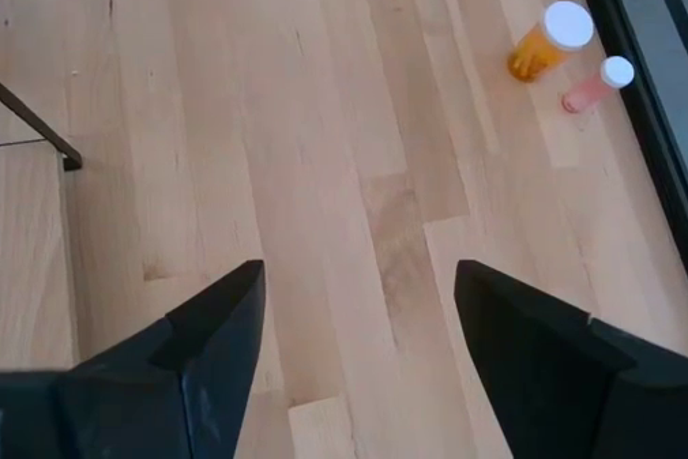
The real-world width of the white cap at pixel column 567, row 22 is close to 0.04 m.
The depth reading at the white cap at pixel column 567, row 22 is 0.38 m.
